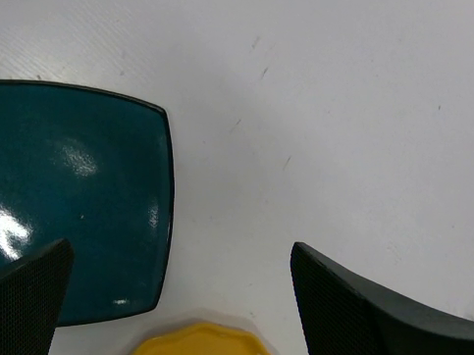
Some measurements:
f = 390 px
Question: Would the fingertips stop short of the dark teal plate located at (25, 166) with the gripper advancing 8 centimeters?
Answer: Yep

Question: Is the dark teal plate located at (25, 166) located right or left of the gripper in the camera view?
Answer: Left

